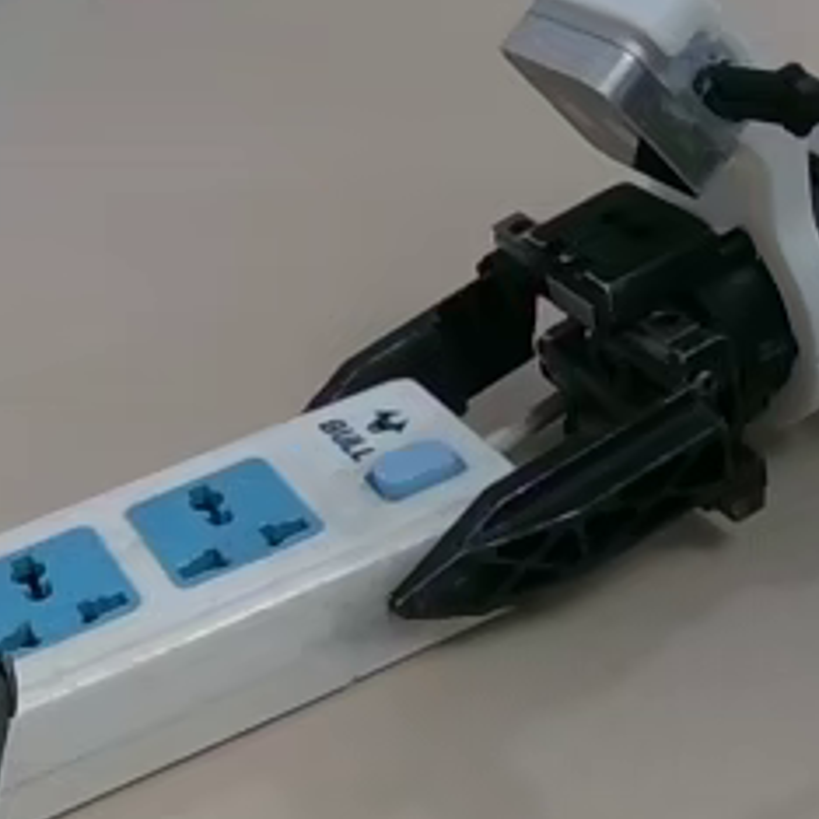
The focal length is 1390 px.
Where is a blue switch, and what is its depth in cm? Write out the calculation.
Pixel: (418, 467)
Opposite edges: (375, 486), (451, 449)
Span in the image = √((451 − 375)² + (486 − 449)²) = 85 px
Physical span ≈ 2.0 cm
Depth = focal length × physical span ÷ span in the image = 1390 × 2.0 ÷ 85 = 32.7 cm
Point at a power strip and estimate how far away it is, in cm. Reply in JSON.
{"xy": [201, 600], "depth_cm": 29.1}
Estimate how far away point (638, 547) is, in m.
0.338
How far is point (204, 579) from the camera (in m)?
0.296
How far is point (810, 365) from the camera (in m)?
0.312
